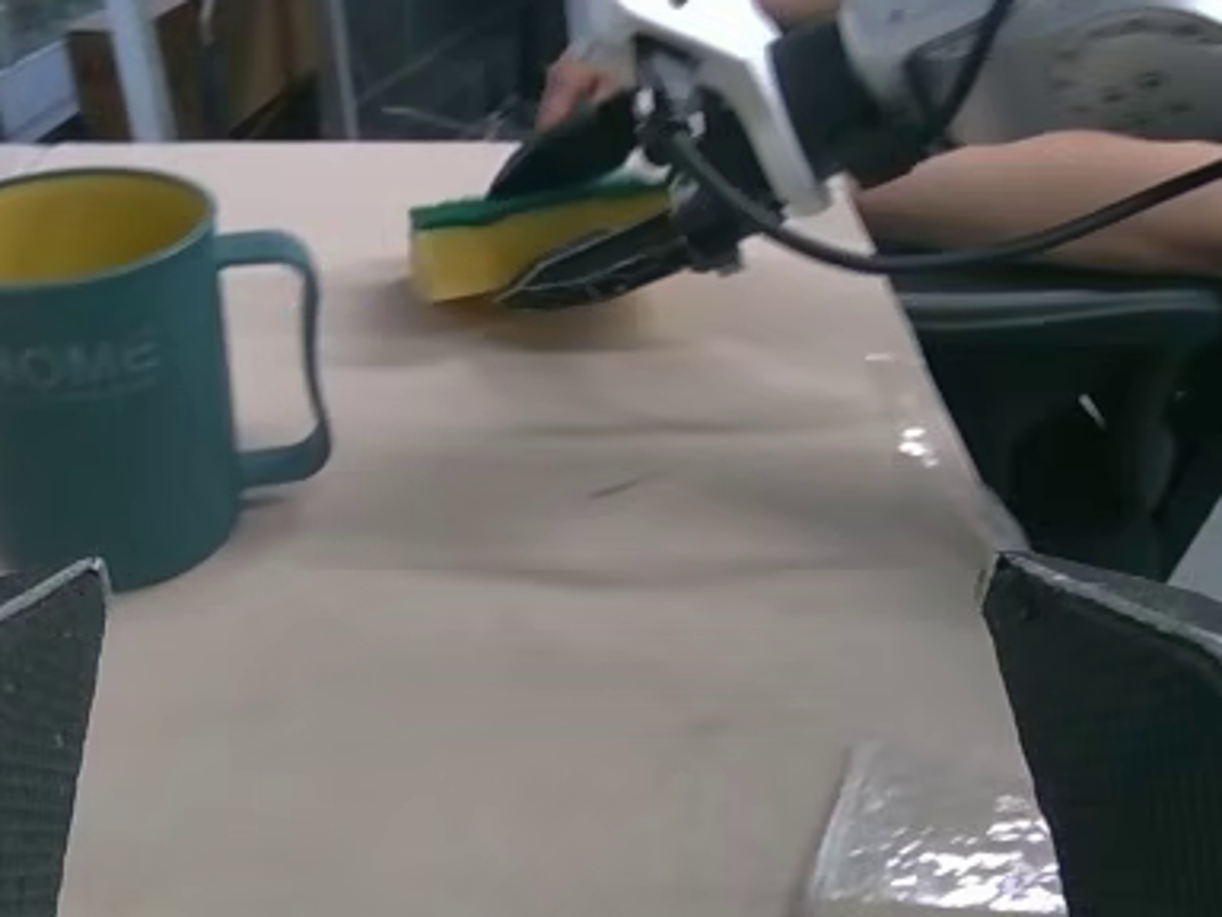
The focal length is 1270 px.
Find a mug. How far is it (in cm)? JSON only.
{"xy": [68, 281], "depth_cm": 29.0}
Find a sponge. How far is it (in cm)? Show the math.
Location: (472, 246)
Edges: (412, 257), (623, 227)
Size in the image = √((623 − 412)² + (257 − 227)²) = 213 px
Real size ≈ 7.7 cm
Depth = focal length × real size ÷ size in the image = 1270 × 7.7 ÷ 213 = 45.9 cm
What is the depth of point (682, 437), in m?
0.401
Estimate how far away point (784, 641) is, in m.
0.319
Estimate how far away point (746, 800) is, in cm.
27.6
